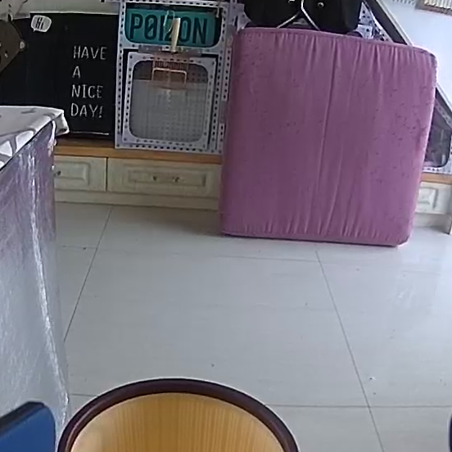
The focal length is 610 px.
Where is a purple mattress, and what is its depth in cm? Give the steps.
Pixel: (327, 117)
Opposite edges: (319, 239), (336, 35)
Span in the image = √((336 − 319)² + (239 − 35)²) = 205 px
Actual span ≈ 75.4 cm
Distance = focal length × actual span / span in the image = 610 × 75.4 / 205 = 224.4 cm
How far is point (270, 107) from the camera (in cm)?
208.1
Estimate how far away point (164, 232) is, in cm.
226.2
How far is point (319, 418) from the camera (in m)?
1.434
